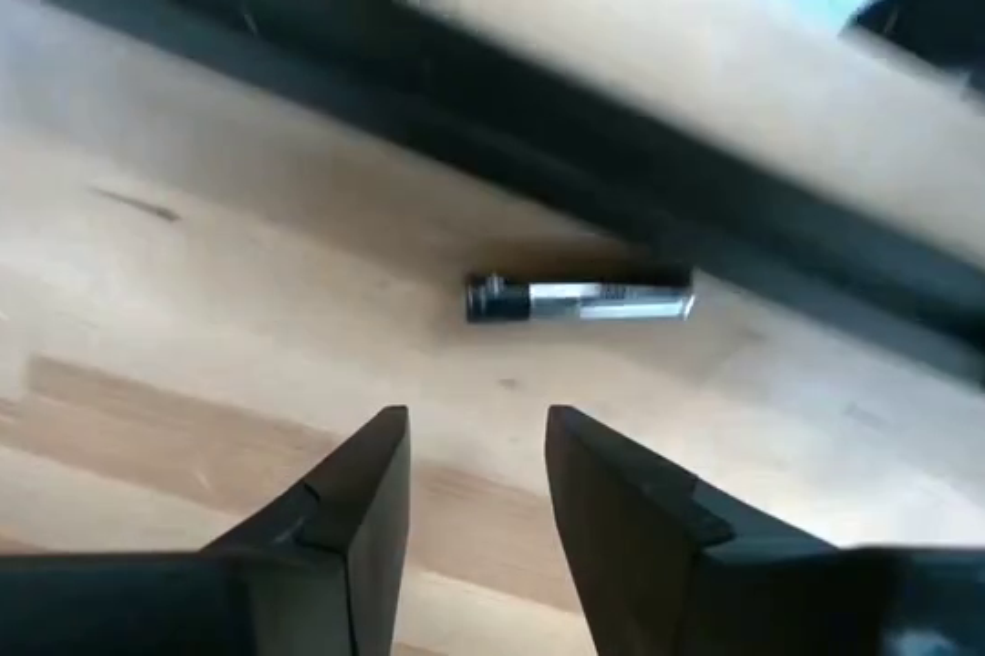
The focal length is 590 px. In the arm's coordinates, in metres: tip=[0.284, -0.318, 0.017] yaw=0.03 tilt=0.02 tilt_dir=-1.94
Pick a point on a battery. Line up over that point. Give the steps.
Battery: pixel (502, 299)
Spot straight below the gripper: (480, 383)
Error right in the picture ≈ 0.003 m
Error up in the picture ≈ 0.020 m
Picture right, in the arm's axes = (cos(yaw), sin(yaw)) = (cos(0.03), sin(0.03)) = (1.000, 0.030)
Picture up, in the arm's axes = (-sin(yaw), cos(yaw)) = (-0.030, 1.000)
Move = error right · picture right + error up · picture up = 0.003 · (1.000, 0.030) + 0.020 · (-0.030, 1.000) = (0.002, 0.020) m
Target = tip + move = (0.284, -0.318) + (0.002, 0.020) = (0.286, -0.298) m
Length of the move = √(0.002² + 0.020²) = 0.02010 m
Already lined up (within 0.02 m)? 0.02010 ≥ 0.02, so no
